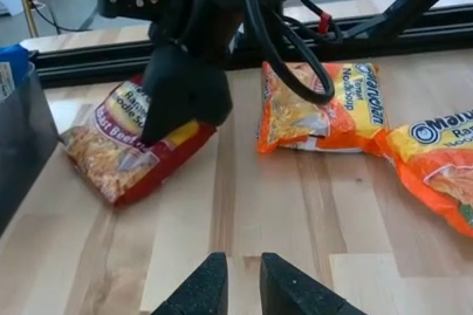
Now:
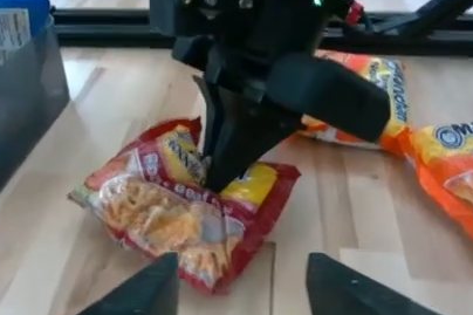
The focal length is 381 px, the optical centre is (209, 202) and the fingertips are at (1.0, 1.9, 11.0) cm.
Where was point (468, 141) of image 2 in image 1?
[444, 135]
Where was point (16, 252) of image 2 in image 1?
[19, 296]
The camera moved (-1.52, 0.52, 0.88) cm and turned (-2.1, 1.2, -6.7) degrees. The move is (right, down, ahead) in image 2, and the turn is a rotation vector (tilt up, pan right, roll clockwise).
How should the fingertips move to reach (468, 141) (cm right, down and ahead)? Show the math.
Same point in image 1: (444, 135)
Lens distortion: small
With the camera's turn undone = (444, 135) rotated by (2.1, -1.2, 6.7) degrees = (441, 149)
Disparity in x = 441 - 468 = -27 px
Pixels from centre = 441 - 209 = 232 px
Depth = (focal length * move right - pixels from centre * move ahead) / disparity = (381 * (-1.52) - 232 * 0.88) / (-27) = (-579.12 - 204.16) / (-27) = -783.28 / (-27) = 29.0 cm
Right of the camera ≈ 20.0 cm
Down from the camera ≈ -4.7 cm
From the fingertips = (right, down, depth) - fingertips = (20.0, -4.7, 29.0) - (1.0, 1.9, 11.0) = (19.0, -6.6, 18.0) cm
Between the fingers? no
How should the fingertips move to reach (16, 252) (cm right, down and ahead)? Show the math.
Same point in image 1: (19, 296)
Lens distortion: small
With the camera's turn undone = (19, 296) rotated by (2.1, -1.2, 6.7) degrees = (1, 259)
Disparity in x = 1 - 16 = -15 px
Pixels from centre = 1 - 209 = -208 px
Depth = (focal length * move right - pixels from centre * move ahead) / disparity = (381 * (-1.52) - (-208) * 0.88) / (-15) = (-579.12 - (-183.04)) / (-15) = -396.08 / (-15) = 26.4 cm
Right of the camera = (x - centre x) * depth / focal length = (16 - 209) * 26.4 / 381 = -13.4 cm
Down from the camera = (y - centre y) * depth / focal length = (252 - 202) * 26.4 / 381 = 3.5 cm
From the fingertips = (right, down, depth) - fingertips = (-13.4, 3.5, 26.4) - (1.0, 1.9, 11.0) = (-14.4, 1.6, 15.4) cm
Between the fingers? no
